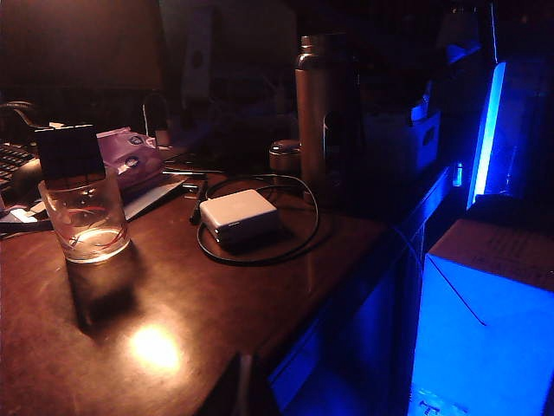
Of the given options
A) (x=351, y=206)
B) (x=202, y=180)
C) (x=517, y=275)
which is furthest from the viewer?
(x=202, y=180)

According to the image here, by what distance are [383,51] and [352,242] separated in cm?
42.0

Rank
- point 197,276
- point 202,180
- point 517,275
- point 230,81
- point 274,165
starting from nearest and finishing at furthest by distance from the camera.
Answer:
point 517,275, point 197,276, point 274,165, point 202,180, point 230,81

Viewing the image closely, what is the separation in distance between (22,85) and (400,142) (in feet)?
3.202

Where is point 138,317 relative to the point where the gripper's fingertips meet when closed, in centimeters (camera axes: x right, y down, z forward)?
(-12.0, 6.2, 25.8)

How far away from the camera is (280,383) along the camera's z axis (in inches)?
12.08

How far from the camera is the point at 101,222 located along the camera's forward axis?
439 millimetres

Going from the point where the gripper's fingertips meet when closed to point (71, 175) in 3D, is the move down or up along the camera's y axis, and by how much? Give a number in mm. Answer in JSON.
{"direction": "up", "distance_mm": 70}

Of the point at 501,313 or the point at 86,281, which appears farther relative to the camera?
the point at 86,281

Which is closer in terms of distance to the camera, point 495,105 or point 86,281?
point 86,281

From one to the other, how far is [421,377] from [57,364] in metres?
0.340

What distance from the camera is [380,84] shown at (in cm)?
69.6

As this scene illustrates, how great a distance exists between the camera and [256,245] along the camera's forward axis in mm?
453

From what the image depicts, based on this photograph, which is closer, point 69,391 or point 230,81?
point 69,391

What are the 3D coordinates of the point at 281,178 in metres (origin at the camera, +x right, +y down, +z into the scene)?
(0.000, -0.042, 0.594)

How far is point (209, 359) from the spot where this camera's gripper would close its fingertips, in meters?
0.227

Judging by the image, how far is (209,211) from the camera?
18.94 inches

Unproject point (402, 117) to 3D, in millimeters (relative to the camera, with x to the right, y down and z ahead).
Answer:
(172, -126, 560)

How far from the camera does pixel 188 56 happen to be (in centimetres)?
130.1

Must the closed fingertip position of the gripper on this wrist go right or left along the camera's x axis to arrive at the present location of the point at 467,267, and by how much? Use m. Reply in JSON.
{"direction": "right", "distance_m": 0.168}

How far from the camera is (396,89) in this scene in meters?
0.678

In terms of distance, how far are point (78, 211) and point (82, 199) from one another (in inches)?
0.53

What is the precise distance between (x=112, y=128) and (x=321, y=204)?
0.639 m

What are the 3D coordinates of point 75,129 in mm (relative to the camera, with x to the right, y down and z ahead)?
(-217, -81, 416)

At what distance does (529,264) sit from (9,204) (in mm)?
699

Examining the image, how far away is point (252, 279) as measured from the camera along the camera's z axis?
0.394m

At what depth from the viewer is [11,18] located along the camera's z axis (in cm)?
93.4
